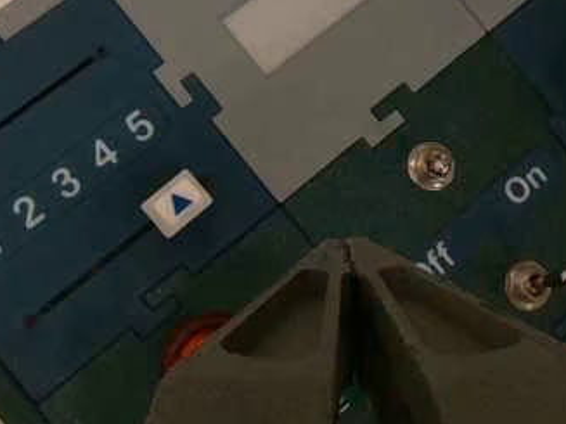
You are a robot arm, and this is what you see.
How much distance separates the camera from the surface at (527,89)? 26.6 centimeters.
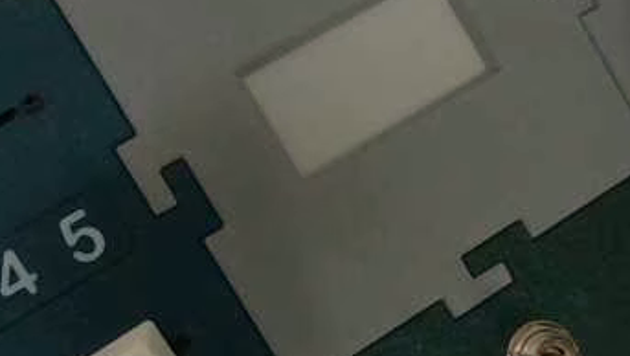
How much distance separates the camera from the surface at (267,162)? 16.7 centimeters.
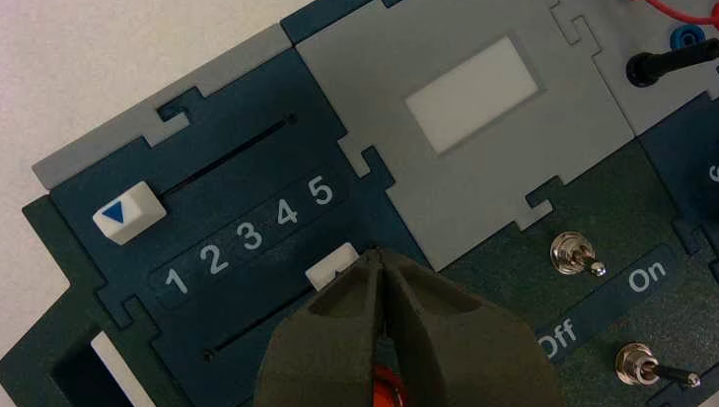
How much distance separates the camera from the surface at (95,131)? 14.2 centimeters.
